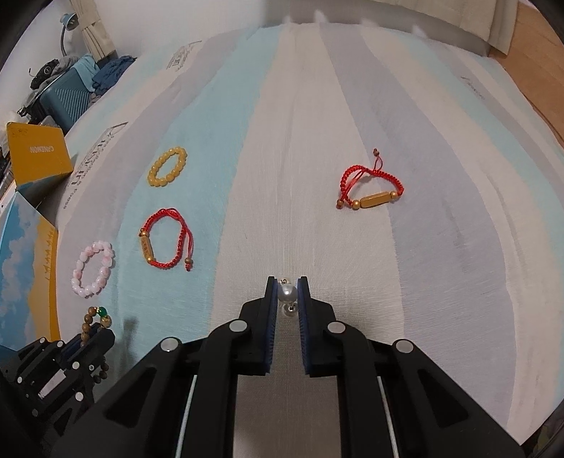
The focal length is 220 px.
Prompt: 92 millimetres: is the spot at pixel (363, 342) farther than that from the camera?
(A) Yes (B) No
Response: B

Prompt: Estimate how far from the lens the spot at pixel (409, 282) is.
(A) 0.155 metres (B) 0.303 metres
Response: A

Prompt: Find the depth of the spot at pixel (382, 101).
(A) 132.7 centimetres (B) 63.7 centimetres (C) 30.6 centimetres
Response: C

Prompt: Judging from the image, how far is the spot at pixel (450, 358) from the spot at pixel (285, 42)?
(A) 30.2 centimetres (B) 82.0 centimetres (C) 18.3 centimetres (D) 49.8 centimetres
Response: B

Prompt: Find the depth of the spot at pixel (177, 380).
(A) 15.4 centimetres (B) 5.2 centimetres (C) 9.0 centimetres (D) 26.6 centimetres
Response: B

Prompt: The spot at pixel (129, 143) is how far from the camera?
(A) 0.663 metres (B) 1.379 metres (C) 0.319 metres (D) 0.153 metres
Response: C

